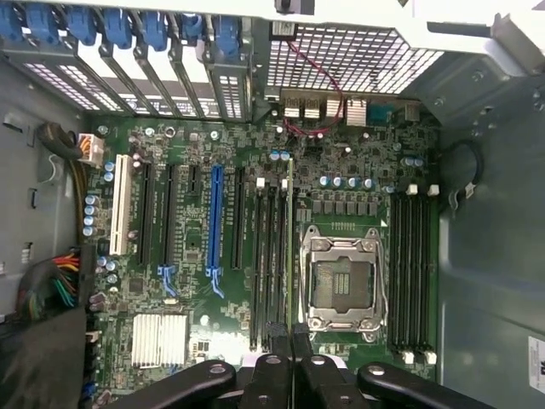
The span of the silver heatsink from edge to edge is 2 inches.
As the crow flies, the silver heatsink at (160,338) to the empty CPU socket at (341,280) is 6 inches.
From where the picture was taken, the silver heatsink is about 11 inches away.
